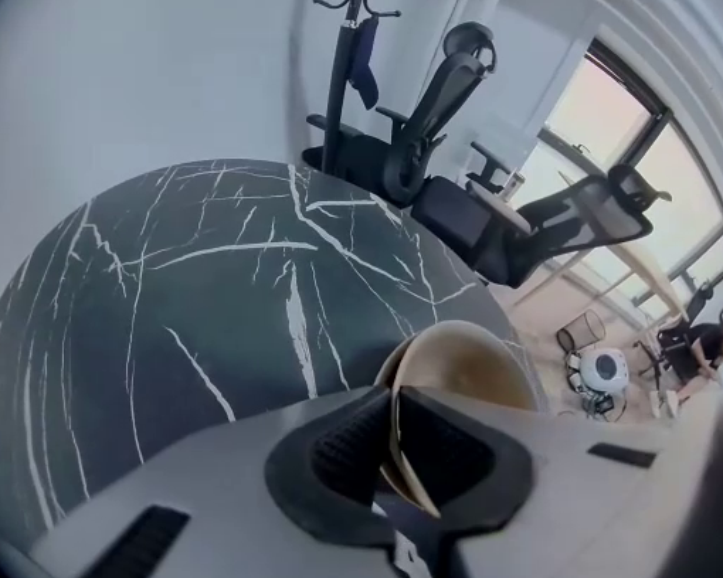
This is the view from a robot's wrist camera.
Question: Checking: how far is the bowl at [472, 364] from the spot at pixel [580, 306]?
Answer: The direct distance between the bowl at [472, 364] and the spot at pixel [580, 306] works out to 92.8 inches.

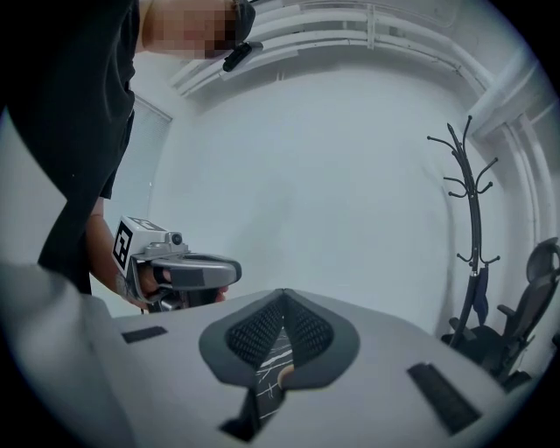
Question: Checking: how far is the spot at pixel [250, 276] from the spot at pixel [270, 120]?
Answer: The direct distance between the spot at pixel [250, 276] and the spot at pixel [270, 120] works out to 45.1 inches.

